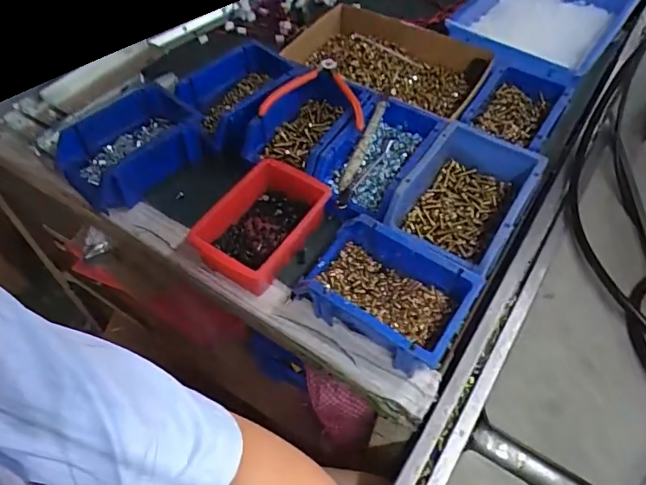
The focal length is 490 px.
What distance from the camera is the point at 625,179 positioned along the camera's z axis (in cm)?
63.4

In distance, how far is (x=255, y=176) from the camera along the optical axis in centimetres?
58.8

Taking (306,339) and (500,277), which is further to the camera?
(500,277)

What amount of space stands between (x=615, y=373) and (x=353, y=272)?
287mm

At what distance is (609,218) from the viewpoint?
642 millimetres

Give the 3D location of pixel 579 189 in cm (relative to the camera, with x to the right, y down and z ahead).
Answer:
(33.9, -7.0, 64.8)

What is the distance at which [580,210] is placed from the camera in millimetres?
654

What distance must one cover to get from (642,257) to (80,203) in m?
0.689

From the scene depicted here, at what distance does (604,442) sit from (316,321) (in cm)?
30.4

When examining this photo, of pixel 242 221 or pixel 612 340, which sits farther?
pixel 242 221

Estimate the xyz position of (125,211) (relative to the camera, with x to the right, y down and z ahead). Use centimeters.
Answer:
(-24.0, -3.7, 59.6)

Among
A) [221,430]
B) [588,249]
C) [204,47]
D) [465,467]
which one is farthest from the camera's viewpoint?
[204,47]

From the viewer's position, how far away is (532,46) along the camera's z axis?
0.876 m

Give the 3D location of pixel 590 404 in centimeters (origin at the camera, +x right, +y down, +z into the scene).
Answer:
(26.9, 16.4, 49.4)

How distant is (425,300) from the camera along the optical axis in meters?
0.501

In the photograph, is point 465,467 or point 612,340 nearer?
point 465,467

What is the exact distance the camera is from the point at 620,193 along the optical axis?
637 millimetres

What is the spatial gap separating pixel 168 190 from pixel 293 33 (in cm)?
36.0

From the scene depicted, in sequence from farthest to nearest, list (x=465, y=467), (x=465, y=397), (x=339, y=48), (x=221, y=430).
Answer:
1. (x=339, y=48)
2. (x=465, y=397)
3. (x=465, y=467)
4. (x=221, y=430)

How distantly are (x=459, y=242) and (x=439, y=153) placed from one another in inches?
4.31

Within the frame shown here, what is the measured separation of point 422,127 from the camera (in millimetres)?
612

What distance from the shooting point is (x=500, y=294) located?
56.8 centimetres

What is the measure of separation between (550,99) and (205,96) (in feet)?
1.536
